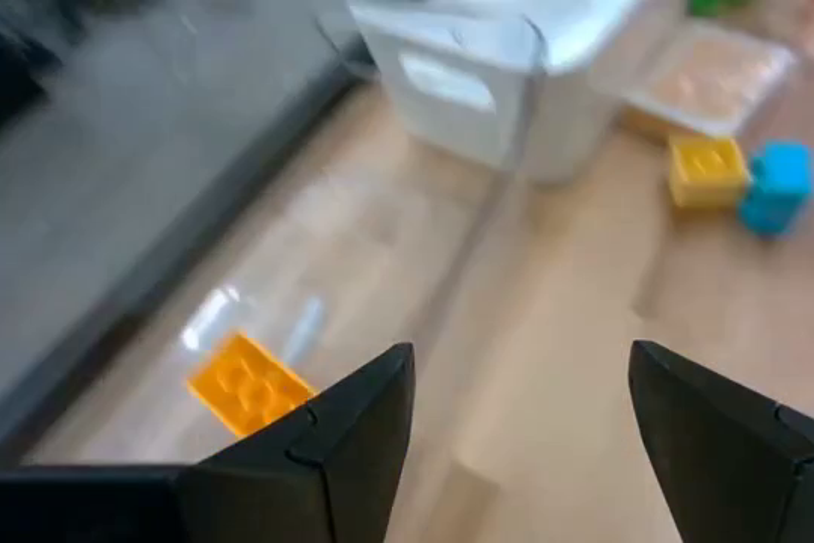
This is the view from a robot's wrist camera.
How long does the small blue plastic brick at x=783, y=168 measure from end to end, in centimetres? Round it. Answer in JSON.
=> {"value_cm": 5}
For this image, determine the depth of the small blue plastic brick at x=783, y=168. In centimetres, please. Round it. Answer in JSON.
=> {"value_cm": 23}
